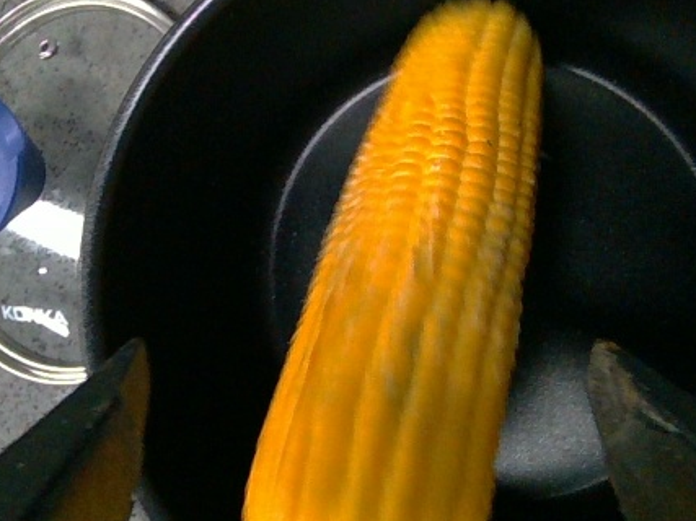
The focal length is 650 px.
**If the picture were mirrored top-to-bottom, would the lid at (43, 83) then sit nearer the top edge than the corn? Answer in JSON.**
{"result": "no"}

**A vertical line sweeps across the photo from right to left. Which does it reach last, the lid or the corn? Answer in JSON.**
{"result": "the lid"}

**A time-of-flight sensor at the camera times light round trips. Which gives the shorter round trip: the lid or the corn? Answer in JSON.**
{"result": "the corn"}

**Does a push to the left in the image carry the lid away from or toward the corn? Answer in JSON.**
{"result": "away from"}

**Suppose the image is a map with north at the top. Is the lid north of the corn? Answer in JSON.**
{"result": "yes"}

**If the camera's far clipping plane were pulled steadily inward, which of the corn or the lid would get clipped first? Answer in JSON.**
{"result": "the lid"}

